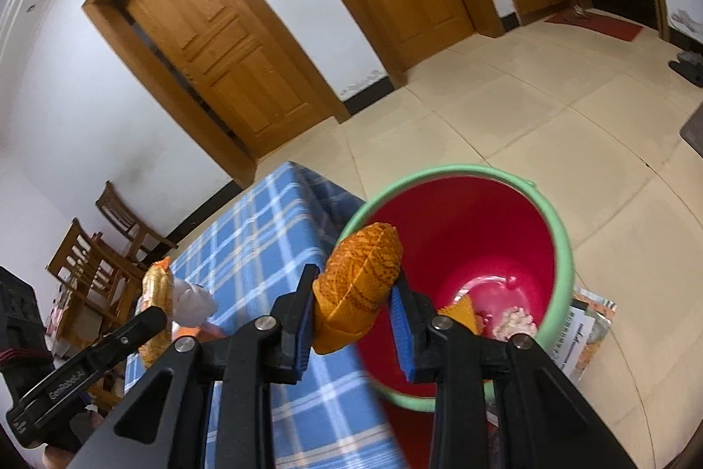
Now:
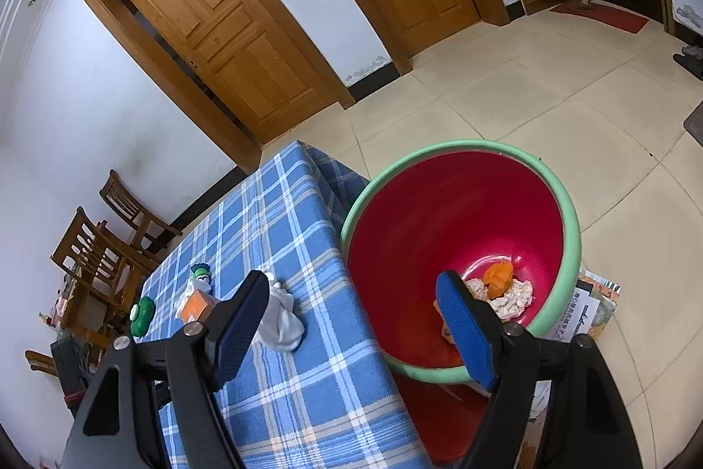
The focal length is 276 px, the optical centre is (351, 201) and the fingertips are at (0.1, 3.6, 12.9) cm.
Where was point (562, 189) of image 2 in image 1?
[553, 212]
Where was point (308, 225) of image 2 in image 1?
[300, 252]
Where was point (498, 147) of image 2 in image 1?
[489, 172]
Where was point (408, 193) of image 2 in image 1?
[400, 218]
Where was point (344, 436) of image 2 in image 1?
[334, 462]
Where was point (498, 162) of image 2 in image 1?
[488, 186]
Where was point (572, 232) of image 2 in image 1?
[564, 255]
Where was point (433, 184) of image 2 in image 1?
[424, 208]
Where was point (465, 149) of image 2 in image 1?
[456, 174]
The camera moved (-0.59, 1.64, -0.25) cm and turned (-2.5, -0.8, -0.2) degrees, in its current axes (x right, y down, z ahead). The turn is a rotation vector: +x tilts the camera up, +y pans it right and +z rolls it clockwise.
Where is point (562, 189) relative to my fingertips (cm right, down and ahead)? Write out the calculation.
In image 1: (553, 212)
Lens distortion: too large to triangulate
Estimated depth ≈ 17.6 cm
Right of the camera ≈ 17.3 cm
Down from the camera ≈ -1.0 cm
From the fingertips = (right, down, depth) − fingertips = (17.3, -1.0, 17.6) − (0.1, 3.6, 12.9) = (17.2, -4.6, 4.7) cm
Would closing now pinch that exact spot? no
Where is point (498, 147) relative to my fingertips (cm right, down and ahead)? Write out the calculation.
In image 1: (489, 172)
Lens distortion: too large to triangulate
Estimated depth ≈ 24.6 cm
Right of the camera ≈ 14.9 cm
Down from the camera ≈ -5.5 cm
From the fingertips = (right, down, depth) − fingertips = (14.9, -5.5, 24.6) − (0.1, 3.6, 12.9) = (14.8, -9.1, 11.7) cm
Would closing now pinch that exact spot? no
